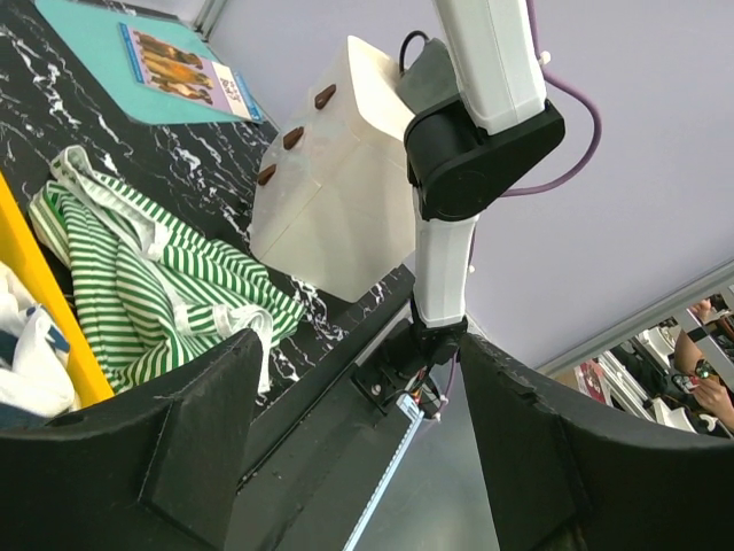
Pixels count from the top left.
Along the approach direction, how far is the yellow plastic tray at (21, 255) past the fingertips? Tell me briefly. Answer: About 16.5 centimetres, forward only.
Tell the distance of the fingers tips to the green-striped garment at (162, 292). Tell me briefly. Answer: 33.7 centimetres from the fingertips.
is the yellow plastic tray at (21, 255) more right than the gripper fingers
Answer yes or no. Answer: no
